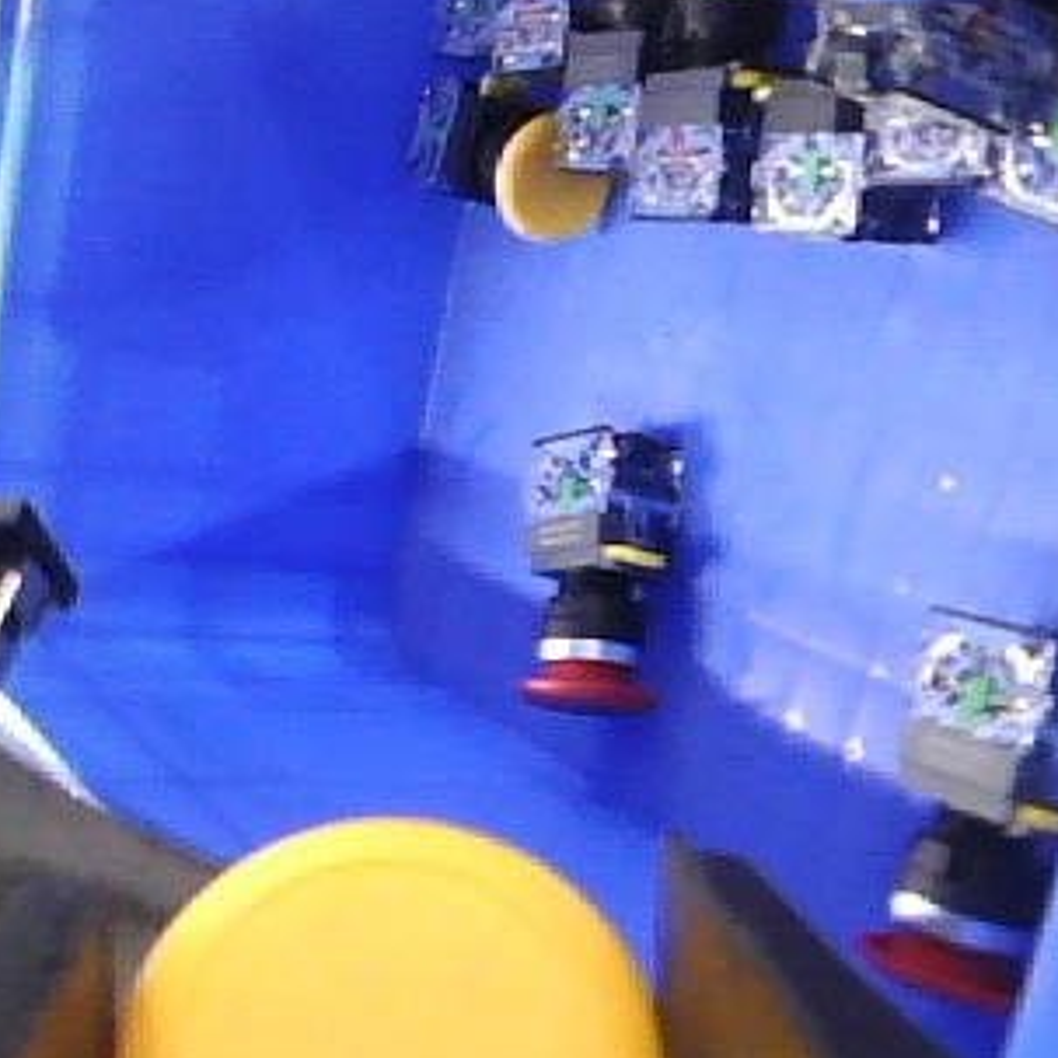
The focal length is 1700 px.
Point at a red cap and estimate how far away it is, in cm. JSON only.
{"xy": [584, 689], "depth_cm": 46.0}
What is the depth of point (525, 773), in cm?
50.6
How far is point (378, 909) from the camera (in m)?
0.108
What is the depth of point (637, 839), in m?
0.466
